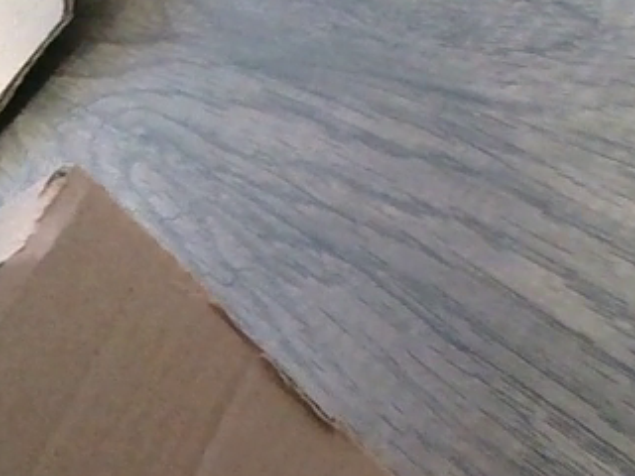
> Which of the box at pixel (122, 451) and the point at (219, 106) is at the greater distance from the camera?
The point at (219, 106)
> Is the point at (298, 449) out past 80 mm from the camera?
Yes
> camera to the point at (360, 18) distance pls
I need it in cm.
~23.9 cm
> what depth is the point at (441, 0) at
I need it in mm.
~217 mm
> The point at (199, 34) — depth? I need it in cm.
~30.3 cm
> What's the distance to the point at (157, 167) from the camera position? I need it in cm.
~27.7 cm
